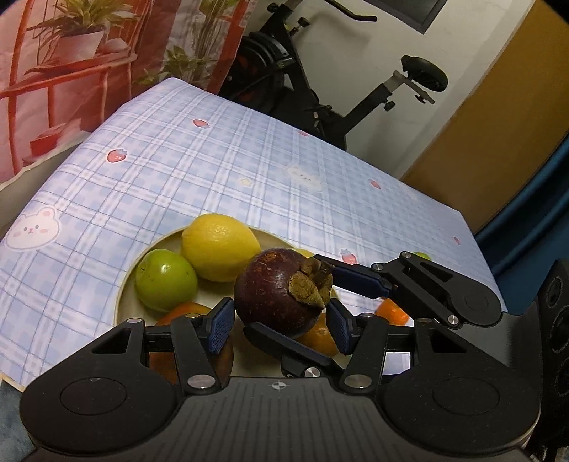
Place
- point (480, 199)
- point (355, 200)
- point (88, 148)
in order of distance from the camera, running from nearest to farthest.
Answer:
point (88, 148) → point (355, 200) → point (480, 199)

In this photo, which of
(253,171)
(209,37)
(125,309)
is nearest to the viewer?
(125,309)

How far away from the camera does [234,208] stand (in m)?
0.295

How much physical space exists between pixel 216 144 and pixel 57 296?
289 millimetres

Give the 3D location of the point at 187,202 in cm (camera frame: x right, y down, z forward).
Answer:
(-9.9, -4.0, 27.0)

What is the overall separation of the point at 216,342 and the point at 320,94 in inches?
56.39

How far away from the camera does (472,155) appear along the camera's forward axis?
1.963ft

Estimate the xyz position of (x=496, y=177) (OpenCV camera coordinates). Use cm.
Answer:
(65.4, -18.8, 58.4)

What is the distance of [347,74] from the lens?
1.130 meters

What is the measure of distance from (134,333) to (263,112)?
125.8 centimetres

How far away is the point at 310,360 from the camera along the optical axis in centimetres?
10.2

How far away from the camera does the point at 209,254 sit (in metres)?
0.188

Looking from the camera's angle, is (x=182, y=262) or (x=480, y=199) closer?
(x=182, y=262)

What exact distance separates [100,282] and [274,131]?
0.389m

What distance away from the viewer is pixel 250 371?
18.4cm

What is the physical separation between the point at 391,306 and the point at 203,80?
3.523 ft

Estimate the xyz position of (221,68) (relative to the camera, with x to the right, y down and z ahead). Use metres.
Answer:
(-0.249, -0.739, 0.949)

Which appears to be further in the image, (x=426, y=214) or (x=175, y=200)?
(x=426, y=214)

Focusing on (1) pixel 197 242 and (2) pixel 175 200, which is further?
(2) pixel 175 200

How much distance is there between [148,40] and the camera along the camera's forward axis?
56.9 cm

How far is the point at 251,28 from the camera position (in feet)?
3.329

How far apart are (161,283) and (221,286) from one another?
0.067 meters

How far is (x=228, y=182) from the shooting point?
1.044ft
